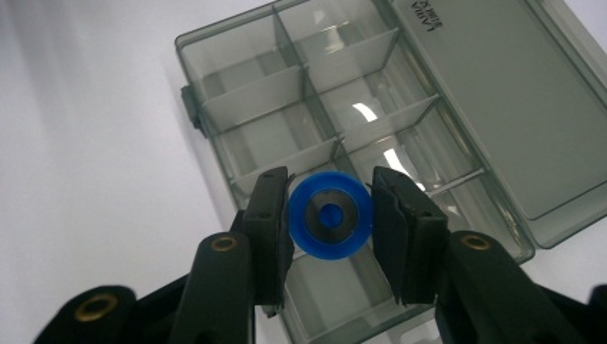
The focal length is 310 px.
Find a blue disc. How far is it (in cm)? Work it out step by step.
Position in the image: (329, 201)
Edge pixels: (330, 172), (330, 258)
Size in pixels = 258 - 172 = 86 px
Physical size ≈ 2.5 cm
Depth = focal length · physical size / size in pixels = 310 · 2.5 / 86 = 9.0 cm
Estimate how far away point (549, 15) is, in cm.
23.3
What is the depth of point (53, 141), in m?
0.214
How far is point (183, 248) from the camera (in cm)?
19.6
